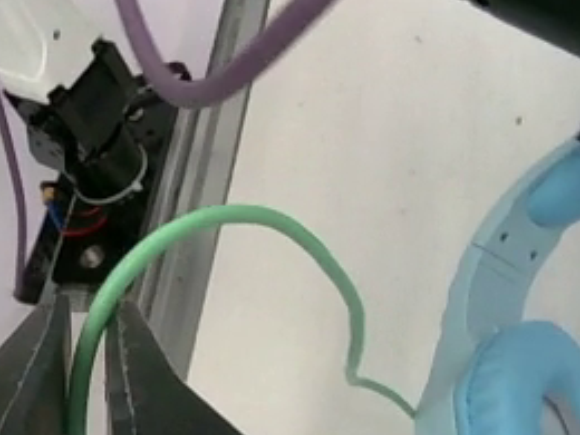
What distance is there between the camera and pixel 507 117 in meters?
0.652

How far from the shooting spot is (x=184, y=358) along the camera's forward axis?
0.602 meters

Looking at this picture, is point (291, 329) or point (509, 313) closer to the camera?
point (509, 313)

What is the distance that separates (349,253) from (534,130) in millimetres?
153

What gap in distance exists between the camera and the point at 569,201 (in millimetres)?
395

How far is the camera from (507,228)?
41.4cm

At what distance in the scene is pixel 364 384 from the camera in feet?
1.774

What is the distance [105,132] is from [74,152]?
29 millimetres

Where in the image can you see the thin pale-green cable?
[237, 217]

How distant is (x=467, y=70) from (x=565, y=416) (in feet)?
1.202

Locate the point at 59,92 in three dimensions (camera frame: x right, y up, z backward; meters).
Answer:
(-0.157, 0.086, -0.582)

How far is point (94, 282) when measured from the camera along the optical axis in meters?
0.653

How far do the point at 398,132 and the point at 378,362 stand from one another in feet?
0.618

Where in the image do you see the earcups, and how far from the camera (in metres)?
[527,407], 0.350 metres

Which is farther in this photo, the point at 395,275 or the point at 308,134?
the point at 308,134

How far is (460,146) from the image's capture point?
2.127 feet

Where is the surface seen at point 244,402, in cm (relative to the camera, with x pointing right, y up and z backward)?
(-3.0, -11.9, -56.6)

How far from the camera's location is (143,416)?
0.295 feet

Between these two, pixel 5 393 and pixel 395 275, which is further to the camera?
pixel 395 275
